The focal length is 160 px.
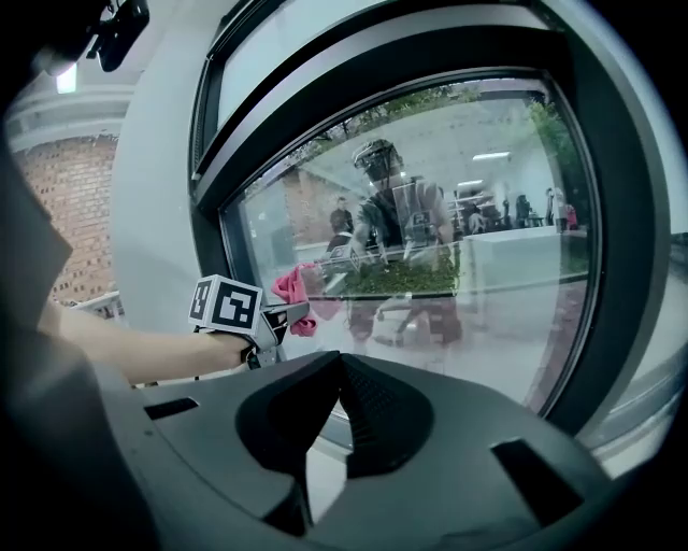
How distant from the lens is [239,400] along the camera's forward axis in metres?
0.04

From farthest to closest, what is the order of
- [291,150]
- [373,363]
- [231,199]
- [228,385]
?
[231,199] → [291,150] → [373,363] → [228,385]

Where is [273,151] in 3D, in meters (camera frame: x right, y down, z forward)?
(-0.140, -0.256, 0.275)

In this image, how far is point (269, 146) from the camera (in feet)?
0.85

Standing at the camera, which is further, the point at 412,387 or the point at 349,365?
the point at 349,365

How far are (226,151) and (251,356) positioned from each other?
406 mm

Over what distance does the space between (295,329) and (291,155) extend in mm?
362

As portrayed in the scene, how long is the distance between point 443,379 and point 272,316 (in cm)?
22.7

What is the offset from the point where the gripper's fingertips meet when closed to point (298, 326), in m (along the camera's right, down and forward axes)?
(-0.074, 0.047, 0.186)

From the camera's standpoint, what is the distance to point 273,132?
22.4 cm

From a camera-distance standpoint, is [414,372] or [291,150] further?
[291,150]

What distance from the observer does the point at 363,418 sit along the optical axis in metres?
0.07

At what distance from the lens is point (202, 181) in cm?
34.5

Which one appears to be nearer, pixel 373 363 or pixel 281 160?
pixel 373 363

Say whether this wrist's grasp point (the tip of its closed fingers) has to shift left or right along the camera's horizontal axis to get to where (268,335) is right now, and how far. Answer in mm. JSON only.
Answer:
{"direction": "left", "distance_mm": 96}

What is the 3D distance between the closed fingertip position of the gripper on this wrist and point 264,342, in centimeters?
14.7

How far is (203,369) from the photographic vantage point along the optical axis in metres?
0.15

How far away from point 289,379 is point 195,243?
59.0 centimetres

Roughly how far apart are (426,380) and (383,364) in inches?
1.10

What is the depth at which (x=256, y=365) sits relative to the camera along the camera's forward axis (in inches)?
7.92

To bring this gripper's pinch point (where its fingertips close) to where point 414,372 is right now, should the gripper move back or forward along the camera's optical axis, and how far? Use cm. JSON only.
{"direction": "back", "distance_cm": 3.6}

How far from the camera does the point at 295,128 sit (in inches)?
8.88

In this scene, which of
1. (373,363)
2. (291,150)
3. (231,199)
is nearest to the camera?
(373,363)

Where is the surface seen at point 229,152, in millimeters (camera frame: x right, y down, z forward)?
(-233, -254, 250)

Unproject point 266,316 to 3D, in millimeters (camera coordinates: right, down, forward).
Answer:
(-108, 62, 216)

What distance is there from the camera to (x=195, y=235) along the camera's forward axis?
16.33 inches

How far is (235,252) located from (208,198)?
20.7 centimetres
